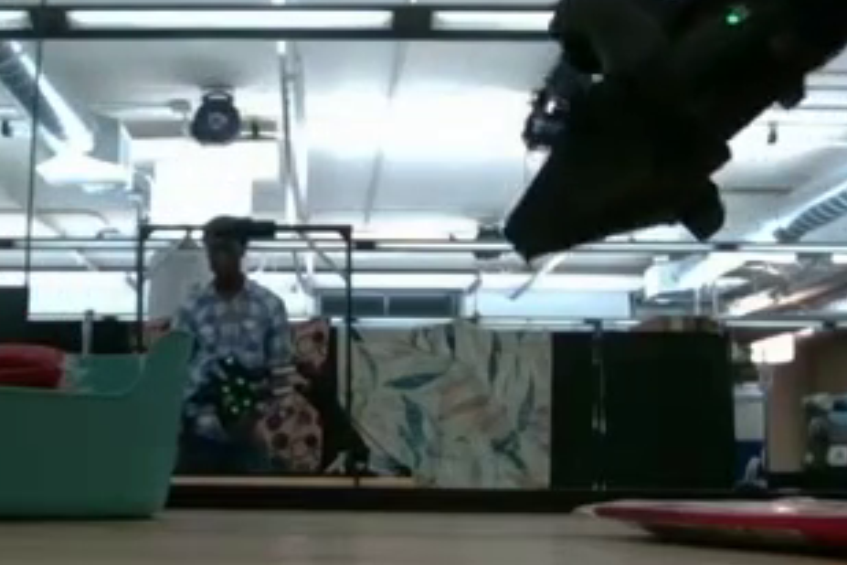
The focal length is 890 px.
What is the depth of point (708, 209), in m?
0.463
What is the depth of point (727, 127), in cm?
40.9
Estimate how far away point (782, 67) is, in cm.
39.1
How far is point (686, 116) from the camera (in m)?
0.400
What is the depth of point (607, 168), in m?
0.407
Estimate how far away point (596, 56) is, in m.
0.354
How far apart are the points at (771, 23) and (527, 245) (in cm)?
14.3
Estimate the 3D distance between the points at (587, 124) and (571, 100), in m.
0.015
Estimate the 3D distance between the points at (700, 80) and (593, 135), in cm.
5.0
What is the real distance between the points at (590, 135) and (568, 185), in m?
0.025
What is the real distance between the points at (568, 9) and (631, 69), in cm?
4.1
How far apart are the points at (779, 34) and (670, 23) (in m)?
0.048
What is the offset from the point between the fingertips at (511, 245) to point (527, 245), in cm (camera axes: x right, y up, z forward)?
1.0, 0.1, 0.6
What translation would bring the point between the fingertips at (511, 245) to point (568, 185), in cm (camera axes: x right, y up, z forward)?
2.0, 2.4, -3.3
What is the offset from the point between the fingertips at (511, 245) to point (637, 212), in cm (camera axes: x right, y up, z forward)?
5.9, 1.4, -1.4
